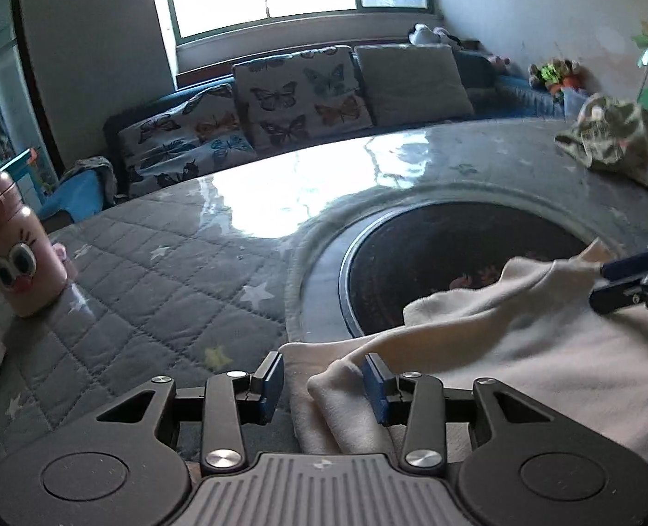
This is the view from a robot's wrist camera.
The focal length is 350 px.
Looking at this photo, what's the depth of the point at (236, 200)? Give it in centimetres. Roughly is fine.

About 39cm.

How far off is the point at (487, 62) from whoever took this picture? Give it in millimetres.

About 1727mm.

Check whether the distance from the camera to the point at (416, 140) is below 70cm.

Yes.

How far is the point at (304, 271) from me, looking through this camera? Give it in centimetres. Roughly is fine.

About 27cm.

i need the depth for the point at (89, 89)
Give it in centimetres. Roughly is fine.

About 135cm.

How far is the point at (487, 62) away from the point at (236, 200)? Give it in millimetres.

About 2139mm.

